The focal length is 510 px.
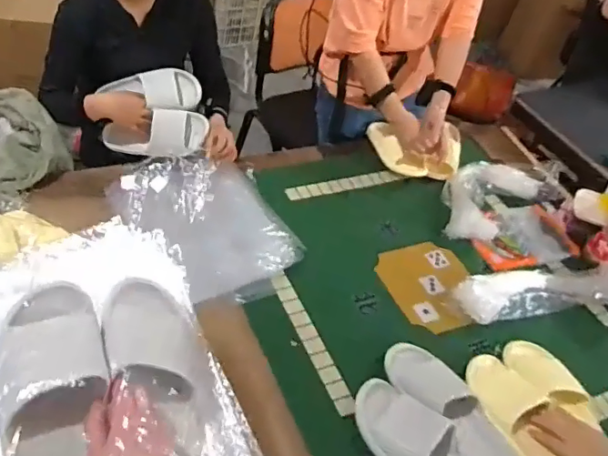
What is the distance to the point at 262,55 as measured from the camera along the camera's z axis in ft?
6.729

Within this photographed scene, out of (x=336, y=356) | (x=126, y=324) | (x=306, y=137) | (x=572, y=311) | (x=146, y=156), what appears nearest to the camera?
(x=126, y=324)

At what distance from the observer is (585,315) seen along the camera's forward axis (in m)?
1.393

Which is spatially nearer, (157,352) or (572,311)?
(157,352)

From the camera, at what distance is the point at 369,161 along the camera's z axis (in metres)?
1.525

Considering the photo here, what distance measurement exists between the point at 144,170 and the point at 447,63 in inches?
35.15

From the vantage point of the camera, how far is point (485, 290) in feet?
4.077

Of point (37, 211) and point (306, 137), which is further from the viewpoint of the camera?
point (306, 137)

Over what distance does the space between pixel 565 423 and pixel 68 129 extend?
133.0 centimetres

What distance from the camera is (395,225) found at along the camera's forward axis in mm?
1376

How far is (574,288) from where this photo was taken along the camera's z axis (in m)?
1.421

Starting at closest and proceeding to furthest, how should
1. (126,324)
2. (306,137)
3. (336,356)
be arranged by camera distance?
(126,324) < (336,356) < (306,137)

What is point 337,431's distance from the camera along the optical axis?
942 millimetres

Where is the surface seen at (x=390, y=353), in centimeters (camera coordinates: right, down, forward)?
(15.9, 24.5, 107.1)

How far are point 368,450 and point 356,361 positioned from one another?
0.556ft

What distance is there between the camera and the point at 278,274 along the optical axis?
113.3cm

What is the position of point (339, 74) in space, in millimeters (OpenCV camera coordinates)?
(89, -451, 1511)

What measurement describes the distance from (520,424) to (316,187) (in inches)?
27.70

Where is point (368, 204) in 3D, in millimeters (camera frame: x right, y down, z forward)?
(157, -67, 1413)

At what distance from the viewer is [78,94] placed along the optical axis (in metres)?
1.273

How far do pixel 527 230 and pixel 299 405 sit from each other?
2.791ft

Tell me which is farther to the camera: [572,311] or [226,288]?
[572,311]

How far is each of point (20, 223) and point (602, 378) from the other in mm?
1389
